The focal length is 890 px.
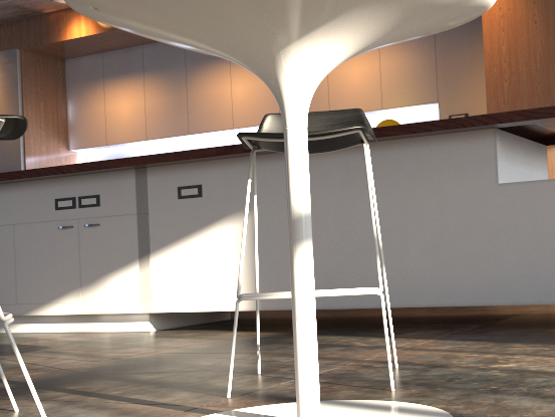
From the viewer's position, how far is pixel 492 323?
169 inches

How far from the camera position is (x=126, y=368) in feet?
10.7

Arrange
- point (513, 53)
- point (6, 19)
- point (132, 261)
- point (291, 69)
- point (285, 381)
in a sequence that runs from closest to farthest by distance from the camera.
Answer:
point (291, 69) < point (285, 381) < point (132, 261) < point (513, 53) < point (6, 19)

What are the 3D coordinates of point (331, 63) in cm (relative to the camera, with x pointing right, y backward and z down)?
(12, -191, -31)

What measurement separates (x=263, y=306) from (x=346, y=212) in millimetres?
681

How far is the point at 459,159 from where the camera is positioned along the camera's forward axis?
4.06 meters

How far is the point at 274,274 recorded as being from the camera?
15.0 feet

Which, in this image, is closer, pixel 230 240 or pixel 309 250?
pixel 309 250

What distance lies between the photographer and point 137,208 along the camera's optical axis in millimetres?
5044

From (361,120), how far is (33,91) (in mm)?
6463

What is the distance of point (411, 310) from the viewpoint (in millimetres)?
5550

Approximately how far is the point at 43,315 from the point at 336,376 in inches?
123

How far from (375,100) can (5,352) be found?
155 inches

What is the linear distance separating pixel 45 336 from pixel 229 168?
1474mm

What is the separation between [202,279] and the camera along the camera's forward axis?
4804mm

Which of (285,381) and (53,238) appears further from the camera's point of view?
(53,238)

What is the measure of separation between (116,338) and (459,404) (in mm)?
2942

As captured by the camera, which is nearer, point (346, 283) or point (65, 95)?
point (346, 283)

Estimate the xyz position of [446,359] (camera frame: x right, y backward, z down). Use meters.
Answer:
(0.57, -2.95, 0.51)

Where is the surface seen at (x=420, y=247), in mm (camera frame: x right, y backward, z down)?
(672, -4149, 184)

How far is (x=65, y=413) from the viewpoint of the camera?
2.31 meters

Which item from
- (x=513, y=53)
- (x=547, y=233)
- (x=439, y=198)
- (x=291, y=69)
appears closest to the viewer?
(x=291, y=69)

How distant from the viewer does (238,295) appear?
2500mm
